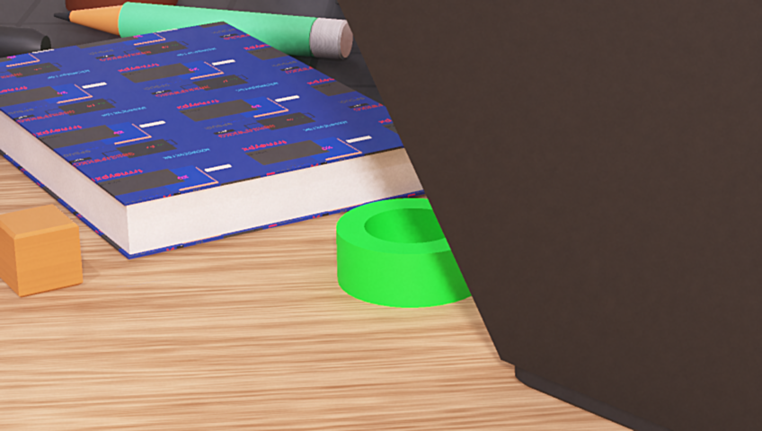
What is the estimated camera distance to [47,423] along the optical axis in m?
0.591

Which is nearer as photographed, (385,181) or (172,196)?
(172,196)

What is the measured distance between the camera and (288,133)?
761 mm

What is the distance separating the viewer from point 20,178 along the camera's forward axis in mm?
785

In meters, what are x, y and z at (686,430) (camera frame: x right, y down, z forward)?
(0.084, 0.059, 0.560)

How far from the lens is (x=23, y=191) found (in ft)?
2.530

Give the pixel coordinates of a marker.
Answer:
[255, 25]

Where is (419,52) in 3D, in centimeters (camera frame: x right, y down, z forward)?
(1.0, -4.1, 51.5)

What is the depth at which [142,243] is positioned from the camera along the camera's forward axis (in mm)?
706

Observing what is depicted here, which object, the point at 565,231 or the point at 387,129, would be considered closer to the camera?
the point at 565,231

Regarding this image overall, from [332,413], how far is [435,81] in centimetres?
12.2

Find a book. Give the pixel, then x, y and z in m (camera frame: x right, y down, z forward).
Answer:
[194,137], at (-0.070, -0.029, 0.759)

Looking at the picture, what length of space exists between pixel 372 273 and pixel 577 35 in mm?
216

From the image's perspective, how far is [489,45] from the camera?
19.27 inches

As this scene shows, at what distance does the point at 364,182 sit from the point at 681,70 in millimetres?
311

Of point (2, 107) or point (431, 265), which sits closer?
point (431, 265)

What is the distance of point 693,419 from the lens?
1.814 ft

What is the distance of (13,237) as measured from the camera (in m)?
0.669

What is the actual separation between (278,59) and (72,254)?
0.196 meters
